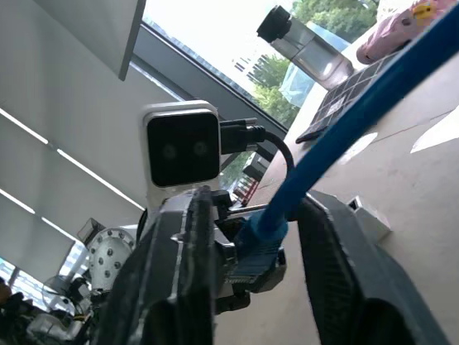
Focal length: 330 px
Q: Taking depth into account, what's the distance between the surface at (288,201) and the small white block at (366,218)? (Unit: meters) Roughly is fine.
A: About 0.22 meters.
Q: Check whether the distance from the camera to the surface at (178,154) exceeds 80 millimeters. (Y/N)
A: Y
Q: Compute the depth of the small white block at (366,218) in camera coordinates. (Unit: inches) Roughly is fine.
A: 11 inches, roughly.
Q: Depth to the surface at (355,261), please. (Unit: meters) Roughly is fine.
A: It's 0.07 meters away.
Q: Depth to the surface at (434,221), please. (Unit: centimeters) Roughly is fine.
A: It's roughly 25 centimeters from the lens.
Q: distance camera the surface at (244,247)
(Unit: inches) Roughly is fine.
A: The depth is 4 inches.
